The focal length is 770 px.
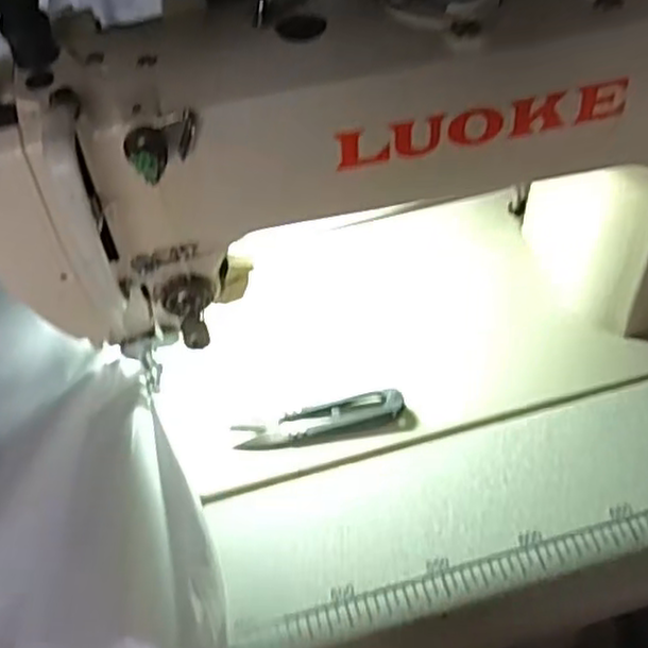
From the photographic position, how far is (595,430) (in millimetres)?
443

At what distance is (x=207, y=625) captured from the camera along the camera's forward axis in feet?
1.108

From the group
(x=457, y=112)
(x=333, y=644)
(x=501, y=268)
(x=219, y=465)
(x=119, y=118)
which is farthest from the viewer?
(x=501, y=268)

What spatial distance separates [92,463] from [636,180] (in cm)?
32.6

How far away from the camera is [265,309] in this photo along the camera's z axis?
54.8 centimetres

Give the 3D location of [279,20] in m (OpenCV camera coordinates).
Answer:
(-0.018, -0.126, 0.318)

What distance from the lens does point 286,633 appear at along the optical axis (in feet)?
1.254

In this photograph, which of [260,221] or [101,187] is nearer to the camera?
[101,187]

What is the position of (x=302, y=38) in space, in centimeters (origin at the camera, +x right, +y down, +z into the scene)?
(-0.9, -11.7, 31.4)

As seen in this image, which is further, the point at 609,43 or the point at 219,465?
the point at 219,465

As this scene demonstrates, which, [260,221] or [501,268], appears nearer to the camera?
[260,221]

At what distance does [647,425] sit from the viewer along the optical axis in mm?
446

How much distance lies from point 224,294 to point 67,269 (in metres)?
0.084

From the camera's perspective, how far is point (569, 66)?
1.050 feet

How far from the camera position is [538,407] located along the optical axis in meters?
0.458

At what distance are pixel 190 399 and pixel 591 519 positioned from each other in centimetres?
23.7

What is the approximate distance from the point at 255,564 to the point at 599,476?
0.630 feet

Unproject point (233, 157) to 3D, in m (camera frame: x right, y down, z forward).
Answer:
(-0.037, -0.068, 0.314)

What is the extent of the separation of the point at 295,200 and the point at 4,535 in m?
0.236

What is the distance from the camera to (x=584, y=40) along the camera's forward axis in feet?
1.044

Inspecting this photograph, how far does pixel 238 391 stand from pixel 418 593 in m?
0.171

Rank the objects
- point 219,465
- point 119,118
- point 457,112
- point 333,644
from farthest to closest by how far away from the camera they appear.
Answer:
point 219,465 > point 333,644 > point 457,112 > point 119,118

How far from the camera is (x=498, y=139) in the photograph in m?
0.332
